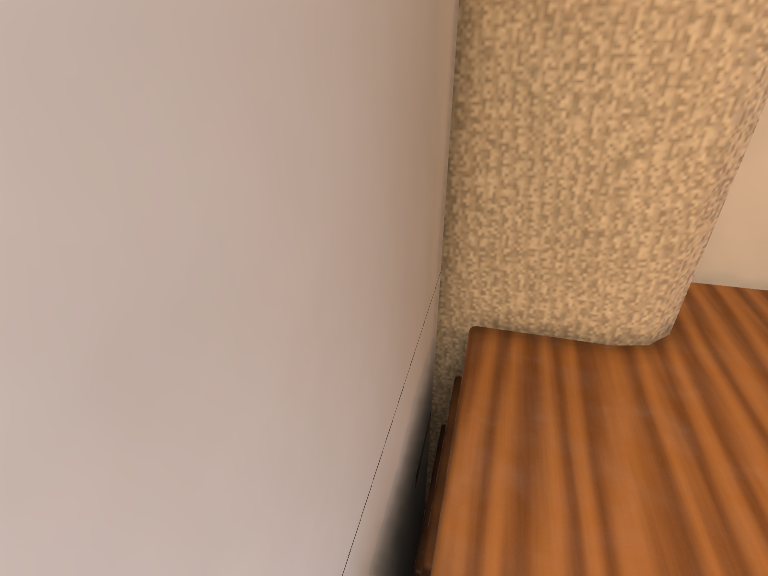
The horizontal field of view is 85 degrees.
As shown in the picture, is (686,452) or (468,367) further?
(468,367)

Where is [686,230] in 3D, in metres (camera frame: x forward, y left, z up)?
(0.505, -0.366, 0.070)

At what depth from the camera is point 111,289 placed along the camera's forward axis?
7.3 centimetres

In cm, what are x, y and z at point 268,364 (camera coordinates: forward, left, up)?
(13.2, 3.7, -2.4)

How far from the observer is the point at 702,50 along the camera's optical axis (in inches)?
16.19

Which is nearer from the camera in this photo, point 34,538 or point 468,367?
point 34,538

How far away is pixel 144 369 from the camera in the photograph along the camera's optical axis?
8.2 cm

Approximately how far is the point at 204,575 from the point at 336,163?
0.463 feet

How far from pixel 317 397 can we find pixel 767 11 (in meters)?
0.541

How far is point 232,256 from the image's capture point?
0.348 feet

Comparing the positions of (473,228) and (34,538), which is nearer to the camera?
(34,538)

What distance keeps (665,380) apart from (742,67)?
35.7 centimetres

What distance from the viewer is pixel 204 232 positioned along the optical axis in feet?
0.310

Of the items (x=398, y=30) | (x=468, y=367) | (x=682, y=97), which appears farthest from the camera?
(x=468, y=367)

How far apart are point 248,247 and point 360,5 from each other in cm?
12.2

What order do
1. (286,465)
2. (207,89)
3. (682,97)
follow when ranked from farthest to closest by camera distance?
(682,97) → (286,465) → (207,89)

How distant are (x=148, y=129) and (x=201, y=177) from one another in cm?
1.6

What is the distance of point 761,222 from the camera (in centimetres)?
75.0

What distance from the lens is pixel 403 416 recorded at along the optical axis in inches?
16.86

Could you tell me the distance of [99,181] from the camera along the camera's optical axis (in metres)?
0.068

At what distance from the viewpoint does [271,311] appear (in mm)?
130

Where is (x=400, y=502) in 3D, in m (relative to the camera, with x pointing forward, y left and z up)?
(0.491, -0.019, -0.253)

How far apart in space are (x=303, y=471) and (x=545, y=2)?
0.487 meters
